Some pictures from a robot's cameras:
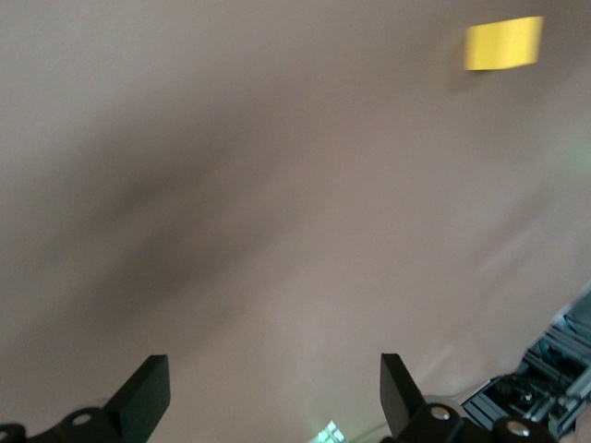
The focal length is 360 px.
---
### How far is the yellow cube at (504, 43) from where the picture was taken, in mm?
The depth is 397 millimetres.

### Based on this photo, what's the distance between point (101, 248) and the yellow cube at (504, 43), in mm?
Close to 472 millimetres.

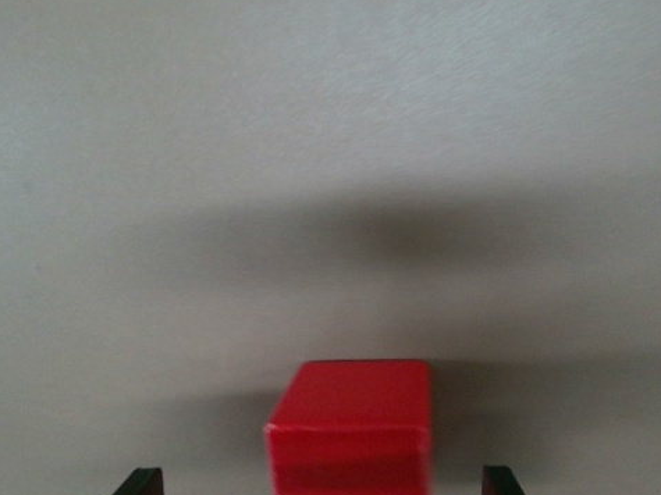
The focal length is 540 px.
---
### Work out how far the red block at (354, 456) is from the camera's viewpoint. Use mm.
158 millimetres, roughly.

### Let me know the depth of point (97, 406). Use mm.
The depth is 224 millimetres.

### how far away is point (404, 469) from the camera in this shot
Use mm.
About 155 millimetres from the camera.

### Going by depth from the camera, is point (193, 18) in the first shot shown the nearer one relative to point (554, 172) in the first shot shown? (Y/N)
Y

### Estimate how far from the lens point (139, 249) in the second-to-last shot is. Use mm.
It's about 336 millimetres away.

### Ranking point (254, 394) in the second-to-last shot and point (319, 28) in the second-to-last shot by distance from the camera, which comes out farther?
The farther one is point (254, 394) in the second-to-last shot.

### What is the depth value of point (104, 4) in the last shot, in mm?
Point (104, 4) in the last shot sits about 192 millimetres away.

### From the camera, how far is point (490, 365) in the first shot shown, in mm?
Around 735 millimetres.

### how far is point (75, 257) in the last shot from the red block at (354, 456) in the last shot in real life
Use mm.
Somewhere around 132 millimetres.

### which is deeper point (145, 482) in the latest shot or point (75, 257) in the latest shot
Point (75, 257) in the latest shot, I'd say.

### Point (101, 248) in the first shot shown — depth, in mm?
Depth: 320 millimetres.

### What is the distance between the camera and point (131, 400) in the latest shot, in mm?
The depth is 221 millimetres.

